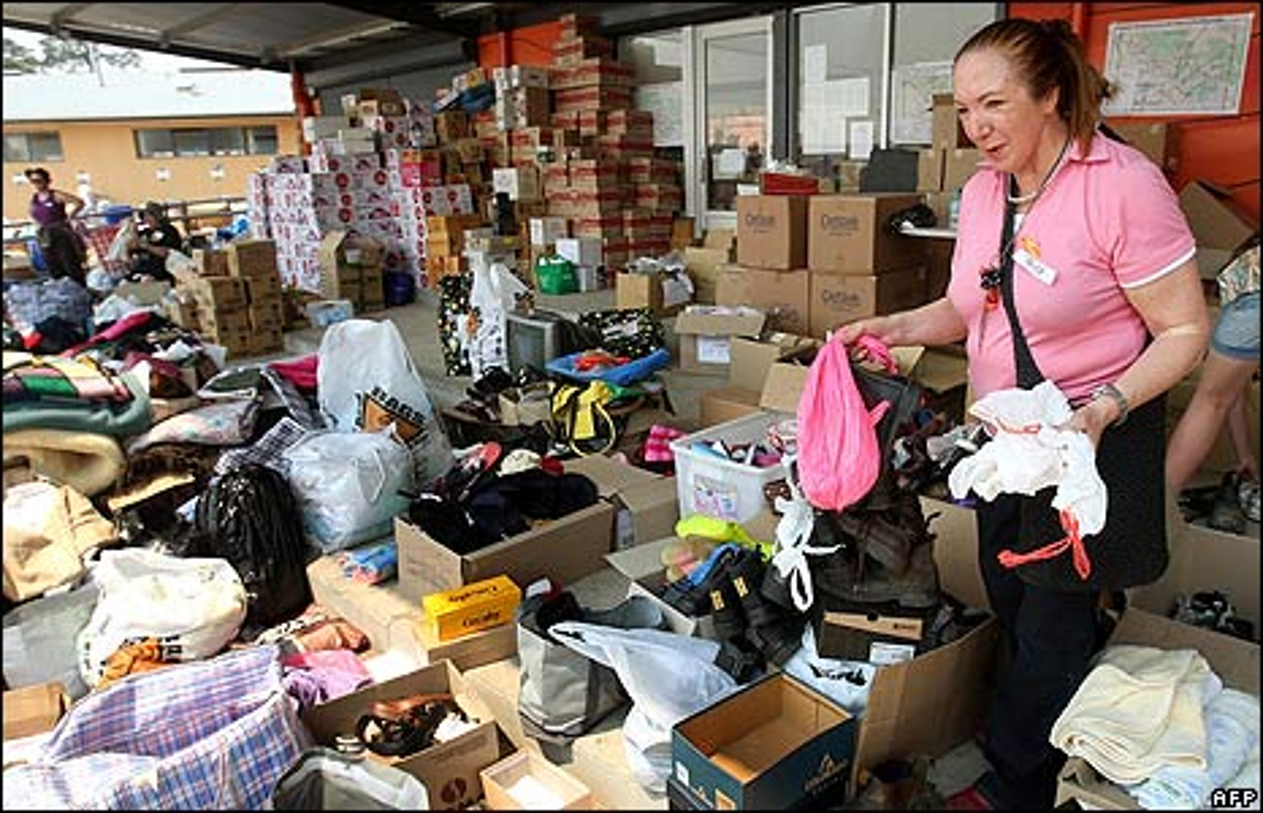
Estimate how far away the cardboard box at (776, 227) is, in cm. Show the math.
Opposite edges: (771, 195), (771, 270)
Real size: about 31.7 cm
Size in pixels = 270 - 195 = 75 px
Focal length: about 860 px
Depth = focal length * real size / size in pixels = 860 * 31.7 / 75 = 363.5 cm
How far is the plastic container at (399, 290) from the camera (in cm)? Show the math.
Opposite edges: (399, 269), (399, 306)
Real size: about 23.1 cm
Size in pixels = 306 - 269 = 37 px
Depth = focal length * real size / size in pixels = 860 * 23.1 / 37 = 536.9 cm
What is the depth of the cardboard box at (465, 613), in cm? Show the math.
Opposite edges: (421, 623), (522, 595)
Real size: about 23.5 cm
Size in pixels = sqrt((522 - 421)^2 + (623 - 595)^2) = 105 px
Depth = focal length * real size / size in pixels = 860 * 23.5 / 105 = 192.5 cm
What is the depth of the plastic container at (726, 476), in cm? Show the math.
Opposite edges: (743, 415), (743, 524)
Real size: about 29.0 cm
Size in pixels = 524 - 415 = 109 px
Depth = focal length * real size / size in pixels = 860 * 29.0 / 109 = 228.8 cm
